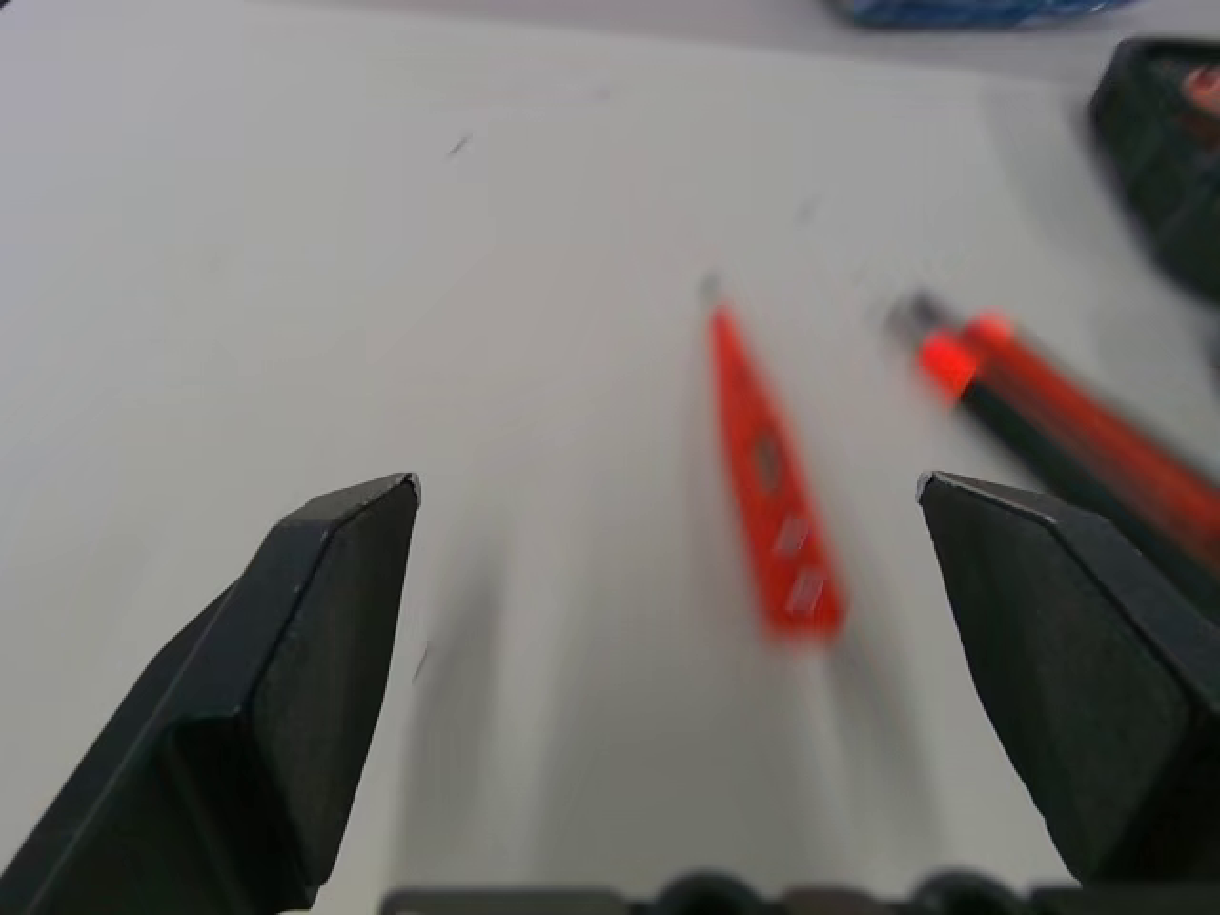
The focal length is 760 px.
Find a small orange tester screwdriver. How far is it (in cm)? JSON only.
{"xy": [786, 538], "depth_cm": 16.3}
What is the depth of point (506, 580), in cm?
15.8
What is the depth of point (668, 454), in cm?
18.0
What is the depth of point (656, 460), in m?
0.179
